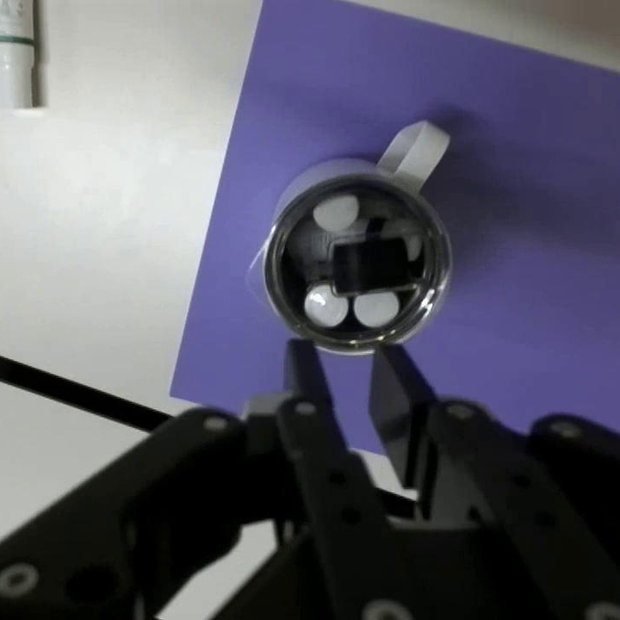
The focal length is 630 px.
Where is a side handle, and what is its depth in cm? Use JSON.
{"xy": [415, 154], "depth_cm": 28.4}
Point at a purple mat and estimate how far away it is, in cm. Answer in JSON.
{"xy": [592, 275], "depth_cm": 37.3}
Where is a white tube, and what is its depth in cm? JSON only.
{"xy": [16, 73], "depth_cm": 35.7}
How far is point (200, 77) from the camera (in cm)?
36.2
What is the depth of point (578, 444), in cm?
11.5
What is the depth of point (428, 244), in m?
0.288
